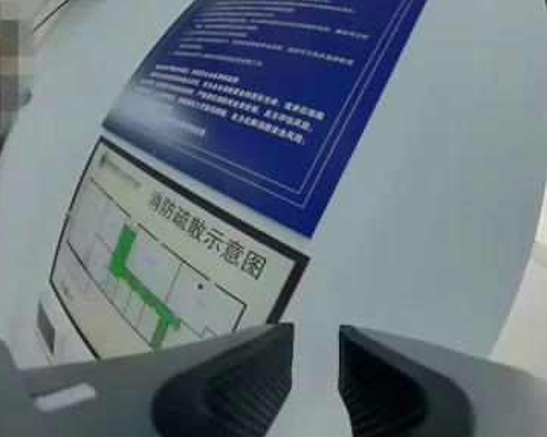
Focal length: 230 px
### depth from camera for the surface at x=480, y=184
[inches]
Around 4.3 in.

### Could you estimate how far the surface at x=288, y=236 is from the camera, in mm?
Around 151 mm.

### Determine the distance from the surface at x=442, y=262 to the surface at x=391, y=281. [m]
Around 0.034 m.

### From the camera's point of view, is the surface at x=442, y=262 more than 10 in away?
No.

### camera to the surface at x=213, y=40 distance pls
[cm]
Around 21.3 cm.

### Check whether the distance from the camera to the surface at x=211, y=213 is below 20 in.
Yes.

